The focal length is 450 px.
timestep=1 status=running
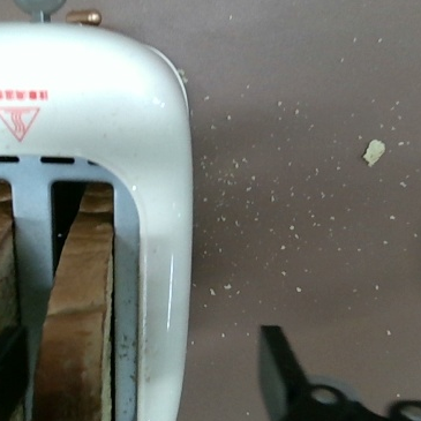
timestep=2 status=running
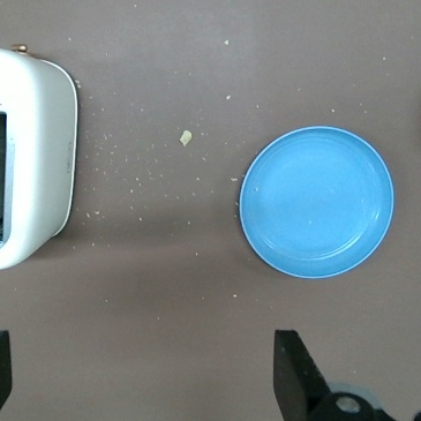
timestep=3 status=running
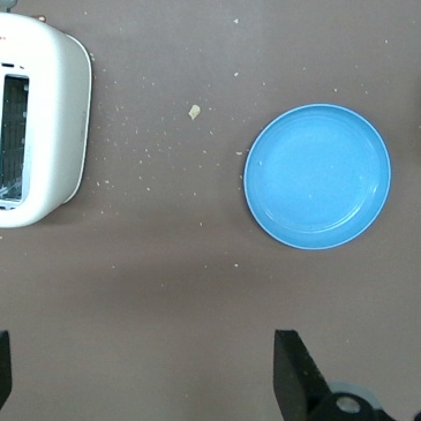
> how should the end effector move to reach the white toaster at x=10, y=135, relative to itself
Left by 16.4 cm, up by 7.2 cm, forward by 32.2 cm.
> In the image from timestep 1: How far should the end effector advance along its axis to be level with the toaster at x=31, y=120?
1.1 cm.
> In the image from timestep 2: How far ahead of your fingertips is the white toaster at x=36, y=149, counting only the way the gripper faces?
27.2 cm.
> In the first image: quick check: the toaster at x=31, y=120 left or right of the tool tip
Left.
